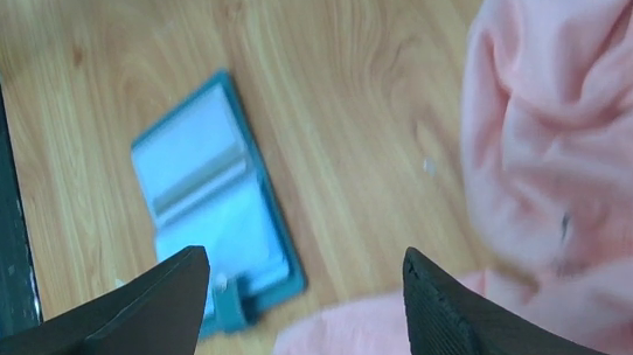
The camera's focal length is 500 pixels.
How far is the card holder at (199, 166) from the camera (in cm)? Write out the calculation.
Real span ≈ 15.4 cm
Opposite edges: (173, 111), (251, 322)
Span in pixels = sqrt((251 - 173)^2 + (322 - 111)^2) = 225 px
Depth = focal length * real span / span in pixels = 500 * 15.4 / 225 = 34.2 cm
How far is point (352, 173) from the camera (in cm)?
29.0
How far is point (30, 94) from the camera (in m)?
0.464
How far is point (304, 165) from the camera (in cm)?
30.6
